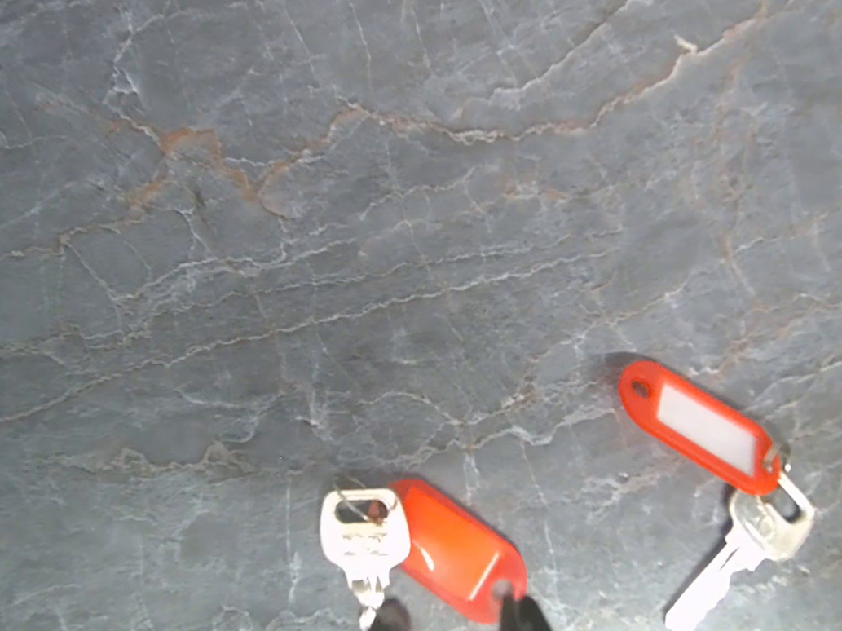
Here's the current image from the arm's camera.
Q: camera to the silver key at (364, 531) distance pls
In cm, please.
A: That's 15.0 cm.
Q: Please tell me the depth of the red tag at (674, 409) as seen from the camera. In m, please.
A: Around 0.152 m.
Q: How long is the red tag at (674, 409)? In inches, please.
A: It's about 1.9 in long.
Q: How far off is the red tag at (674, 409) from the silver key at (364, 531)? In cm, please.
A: I'd say 9.1 cm.
